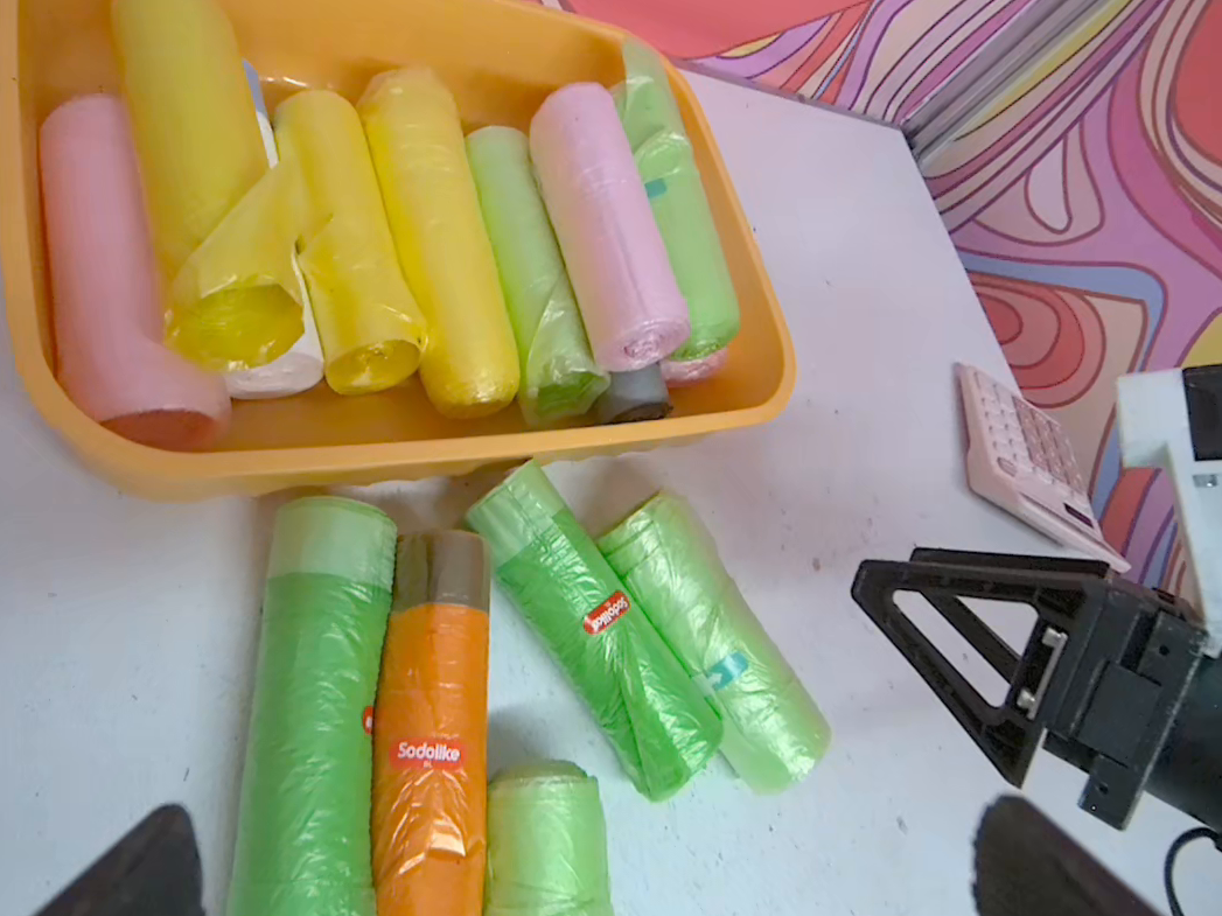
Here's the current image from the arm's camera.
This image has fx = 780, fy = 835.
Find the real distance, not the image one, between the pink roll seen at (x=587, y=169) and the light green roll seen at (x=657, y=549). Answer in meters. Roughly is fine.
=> Around 0.17 m.
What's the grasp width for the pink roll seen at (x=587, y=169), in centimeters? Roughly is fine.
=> I'd say 5 cm.
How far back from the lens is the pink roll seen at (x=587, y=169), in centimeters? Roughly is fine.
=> It's roughly 38 cm from the lens.
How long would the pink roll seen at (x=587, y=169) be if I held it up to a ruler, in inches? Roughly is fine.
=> Around 5 in long.
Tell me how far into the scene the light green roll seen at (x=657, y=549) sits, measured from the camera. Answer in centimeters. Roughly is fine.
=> Its depth is about 36 cm.
